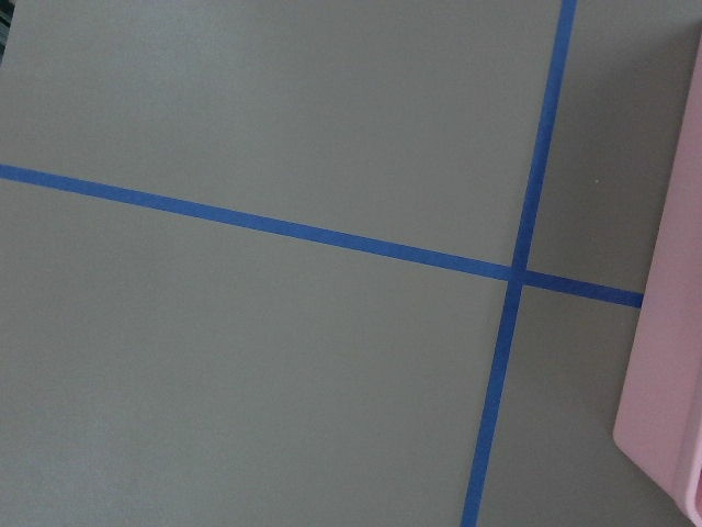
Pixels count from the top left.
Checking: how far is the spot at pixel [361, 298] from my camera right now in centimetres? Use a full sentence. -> From the look of it, the spot at pixel [361, 298] is 34.5 centimetres from the camera.
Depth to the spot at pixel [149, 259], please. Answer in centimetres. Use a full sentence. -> Seen from the camera, the spot at pixel [149, 259] lies at a depth of 35.5 centimetres.
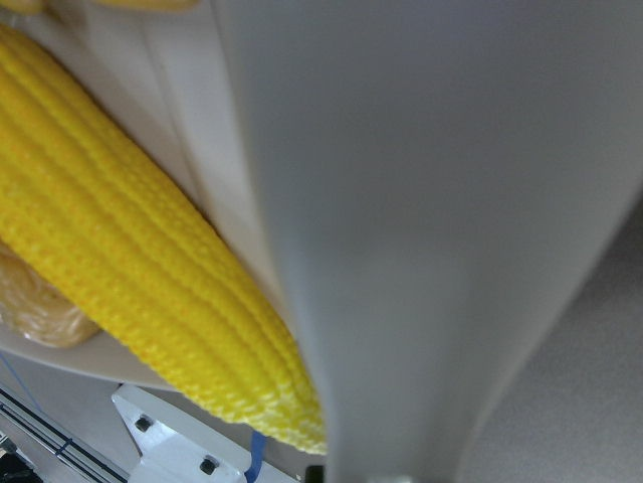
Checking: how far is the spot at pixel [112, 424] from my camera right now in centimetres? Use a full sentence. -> From the look of it, the spot at pixel [112, 424] is 47.2 centimetres from the camera.
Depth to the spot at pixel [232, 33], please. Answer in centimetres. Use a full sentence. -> Seen from the camera, the spot at pixel [232, 33] lies at a depth of 11.1 centimetres.
